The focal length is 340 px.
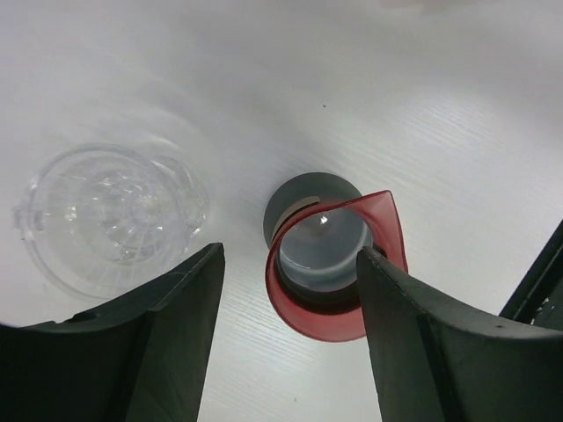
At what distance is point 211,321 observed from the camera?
13.1cm

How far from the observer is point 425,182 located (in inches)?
11.46

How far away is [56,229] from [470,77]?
14.74 inches

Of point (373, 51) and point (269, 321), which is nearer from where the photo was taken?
point (373, 51)

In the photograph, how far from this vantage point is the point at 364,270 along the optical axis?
0.134m

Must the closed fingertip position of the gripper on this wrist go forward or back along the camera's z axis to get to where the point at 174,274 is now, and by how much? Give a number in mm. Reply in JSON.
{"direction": "back", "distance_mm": 42}

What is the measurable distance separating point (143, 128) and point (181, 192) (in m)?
0.061

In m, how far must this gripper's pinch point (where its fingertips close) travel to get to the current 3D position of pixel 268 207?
0.146

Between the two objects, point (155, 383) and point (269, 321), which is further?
point (269, 321)

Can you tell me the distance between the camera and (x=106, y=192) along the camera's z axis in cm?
29.4

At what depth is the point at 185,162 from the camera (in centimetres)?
29.0

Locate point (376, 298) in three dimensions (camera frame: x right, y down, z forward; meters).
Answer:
(0.030, 0.029, 0.115)

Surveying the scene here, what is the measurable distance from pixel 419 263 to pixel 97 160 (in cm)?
29.3

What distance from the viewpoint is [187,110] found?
0.282 m

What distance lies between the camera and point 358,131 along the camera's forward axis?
0.284m

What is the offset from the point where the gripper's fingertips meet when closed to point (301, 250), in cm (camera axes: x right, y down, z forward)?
(1.2, 1.4, 14.8)

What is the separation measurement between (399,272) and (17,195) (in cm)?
33.0

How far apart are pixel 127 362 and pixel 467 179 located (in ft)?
0.974

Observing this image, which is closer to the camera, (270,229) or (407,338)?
(407,338)

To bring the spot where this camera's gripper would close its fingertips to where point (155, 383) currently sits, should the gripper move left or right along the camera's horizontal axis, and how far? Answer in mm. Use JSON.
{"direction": "left", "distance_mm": 31}

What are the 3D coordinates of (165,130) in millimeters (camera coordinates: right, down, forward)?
(-100, -67, 285)

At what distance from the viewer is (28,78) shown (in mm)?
278

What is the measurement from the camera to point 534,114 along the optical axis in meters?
0.281

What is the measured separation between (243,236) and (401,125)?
163mm

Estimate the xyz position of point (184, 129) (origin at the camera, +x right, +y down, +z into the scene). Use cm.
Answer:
(-8.4, -6.8, 28.5)
